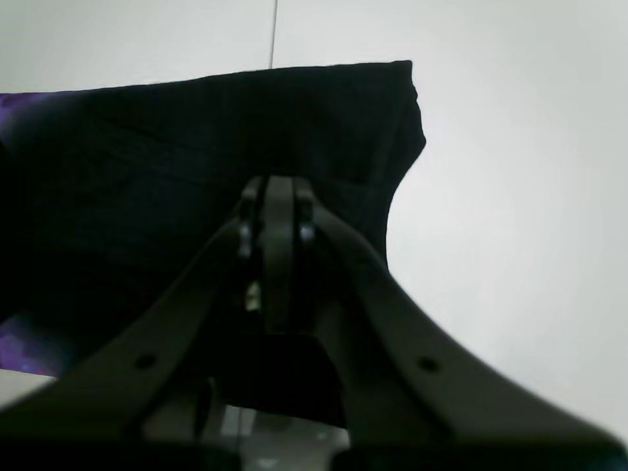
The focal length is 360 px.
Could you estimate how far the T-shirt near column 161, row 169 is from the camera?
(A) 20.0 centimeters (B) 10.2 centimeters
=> A
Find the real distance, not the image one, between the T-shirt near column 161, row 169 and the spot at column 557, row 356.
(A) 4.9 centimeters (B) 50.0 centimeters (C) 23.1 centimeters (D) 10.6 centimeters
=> C
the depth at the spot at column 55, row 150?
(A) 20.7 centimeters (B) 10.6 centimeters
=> A
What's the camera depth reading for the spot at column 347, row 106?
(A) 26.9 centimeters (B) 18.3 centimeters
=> B
